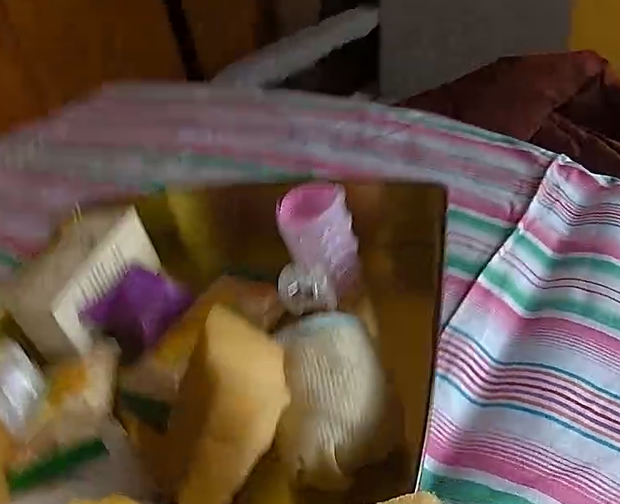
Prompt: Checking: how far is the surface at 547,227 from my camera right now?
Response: 34 centimetres.

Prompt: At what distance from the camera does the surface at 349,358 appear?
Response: 21 centimetres.

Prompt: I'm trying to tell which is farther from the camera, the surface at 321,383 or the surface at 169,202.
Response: The surface at 169,202.

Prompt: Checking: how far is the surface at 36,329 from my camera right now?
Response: 29 centimetres.

